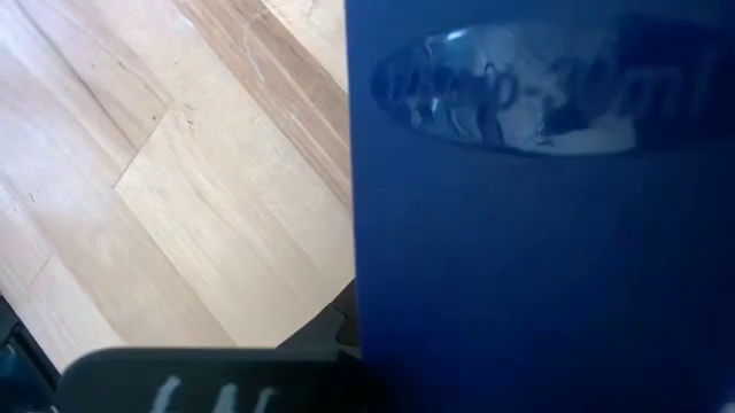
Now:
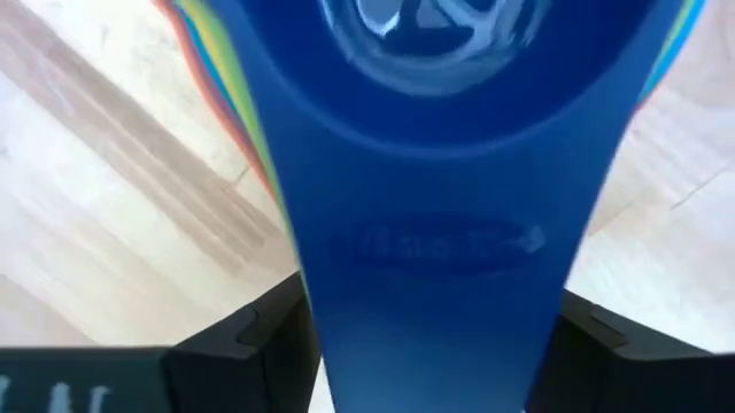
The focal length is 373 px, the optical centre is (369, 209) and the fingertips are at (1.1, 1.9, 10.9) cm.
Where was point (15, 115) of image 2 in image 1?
[209, 88]
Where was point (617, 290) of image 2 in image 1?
out of view
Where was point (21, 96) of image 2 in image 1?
[218, 69]
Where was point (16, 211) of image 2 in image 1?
[190, 188]
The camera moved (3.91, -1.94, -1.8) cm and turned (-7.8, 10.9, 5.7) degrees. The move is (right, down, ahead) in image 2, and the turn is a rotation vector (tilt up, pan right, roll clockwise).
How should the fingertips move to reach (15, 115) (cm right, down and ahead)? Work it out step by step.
Match in image 1: (209, 88)
Lens distortion: small
Without the rotation = (209, 88) rotated by (7.8, -10.9, -5.7) degrees = (87, 34)
Disparity in y = 34 - 115 = -81 px
Pixels from centre = 34 - 209 = -175 px
Depth = (focal length · move down - pixels from centre · move ahead) / disparity = (373 · (-1.94) - (-175) · (-1.8)) / (-81) = (-723.62 - 315) / (-81) = -1038.62 / (-81) = 12.8 cm
Right of the camera ≈ -12.3 cm
Down from the camera ≈ -3.3 cm
Offset = (right, down, depth) - fingertips = (-12.3, -3.3, 12.8) - (1.1, 1.9, 10.9) = (-13.4, -5.2, 1.9) cm
Between the fingers? no
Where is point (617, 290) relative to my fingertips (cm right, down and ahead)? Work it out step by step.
Match in image 1: out of view, so can't triangulate
Estimated depth ≈ 12.7 cm
Right of the camera = (x - centre x) · depth / focal length = (617 - 369) · 12.7 / 373 = 8.4 cm
Down from the camera = (y - centre y) · depth / focal length = (290 - 209) · 12.7 / 373 = 2.8 cm
Offset = (right, down, depth) - fingertips = (8.4, 2.8, 12.7) - (1.1, 1.9, 10.9) = (7.3, 0.9, 1.8) cm
Between the fingers? no
